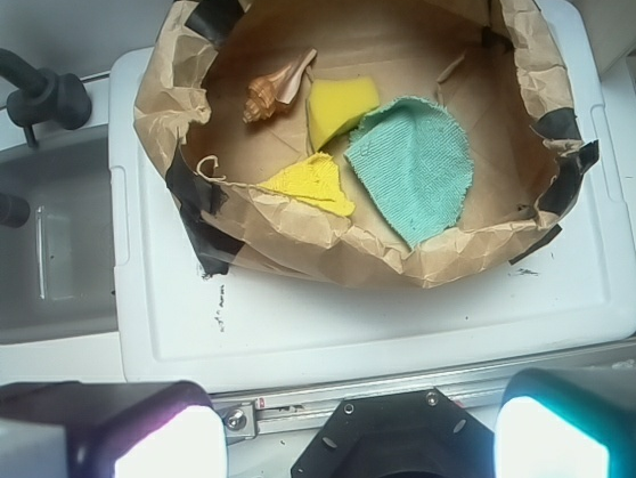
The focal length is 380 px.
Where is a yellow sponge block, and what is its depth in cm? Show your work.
Position in the image: (339, 103)
Opposite edges: (308, 114), (366, 113)
Apparent size = √((366 − 308)² + (114 − 113)²) = 58 px
Actual size ≈ 4.5 cm
Depth = focal length × actual size / apparent size = 380 × 4.5 / 58 = 29.5 cm
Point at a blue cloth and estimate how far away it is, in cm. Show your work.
Position in the image: (412, 165)
Opposite edges: (369, 195), (465, 135)
Apparent size = √((465 − 369)² + (195 − 135)²) = 113 px
Actual size ≈ 8.4 cm
Depth = focal length × actual size / apparent size = 380 × 8.4 / 113 = 28.2 cm
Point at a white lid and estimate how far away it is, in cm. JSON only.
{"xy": [375, 324], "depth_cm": 28.7}
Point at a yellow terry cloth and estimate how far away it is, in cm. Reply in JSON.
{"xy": [310, 183], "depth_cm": 29.2}
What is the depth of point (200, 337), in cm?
28.9
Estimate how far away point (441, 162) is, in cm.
28.5
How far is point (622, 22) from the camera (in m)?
0.25
